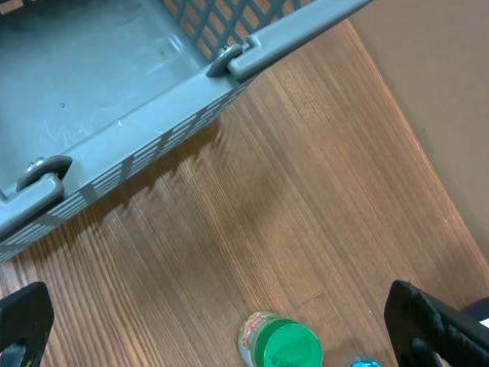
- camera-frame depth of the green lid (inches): 13
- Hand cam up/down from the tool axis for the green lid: down
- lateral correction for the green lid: right
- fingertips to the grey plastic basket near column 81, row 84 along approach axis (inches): 13
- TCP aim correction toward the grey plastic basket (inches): left by 6; up by 0
